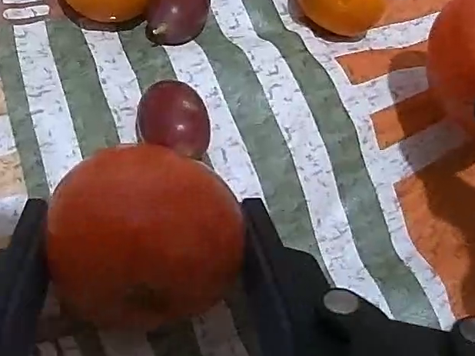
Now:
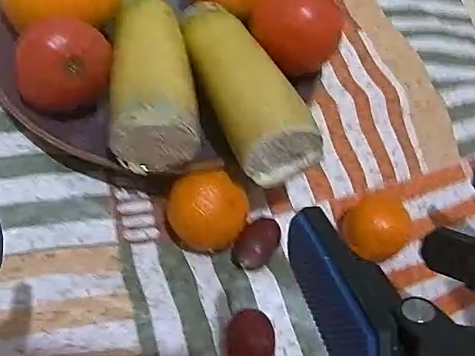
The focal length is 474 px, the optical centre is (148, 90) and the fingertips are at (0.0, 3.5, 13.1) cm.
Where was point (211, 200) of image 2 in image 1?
out of view
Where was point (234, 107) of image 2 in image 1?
out of view
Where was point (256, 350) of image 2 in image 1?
[173, 138]
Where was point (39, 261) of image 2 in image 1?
out of view
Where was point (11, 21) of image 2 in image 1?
out of view
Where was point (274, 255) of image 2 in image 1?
[202, 26]
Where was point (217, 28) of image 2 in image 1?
out of view
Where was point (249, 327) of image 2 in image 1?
[164, 102]
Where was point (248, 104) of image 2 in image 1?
out of view
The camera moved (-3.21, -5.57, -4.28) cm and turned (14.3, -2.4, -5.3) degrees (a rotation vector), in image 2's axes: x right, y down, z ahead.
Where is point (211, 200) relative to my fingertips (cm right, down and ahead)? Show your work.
Match in image 1: out of view, so can't triangulate
Estimated depth ≈ 19.4 cm
Right of the camera ≈ 2.7 cm
Down from the camera ≈ 4.6 cm
Offset = (right, down, depth) - fingertips = (2.7, 4.6, 19.4) - (0.0, 3.5, 13.1) = (2.7, 1.1, 6.3) cm
Between the fingers? no
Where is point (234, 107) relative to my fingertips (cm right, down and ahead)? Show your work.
Match in image 1: out of view, so can't triangulate
Estimated depth ≈ 19.7 cm
Right of the camera = (x - centre x) * depth / focal length = (234 - 148) * 19.7 / 474 = 3.6 cm
Down from the camera = (y - centre y) * depth / focal length = (107 - 90) * 19.7 / 474 = 0.7 cm
Offset = (right, down, depth) - fingertips = (3.6, 0.7, 19.7) - (0.0, 3.5, 13.1) = (3.6, -2.8, 6.6) cm
Between the fingers? no
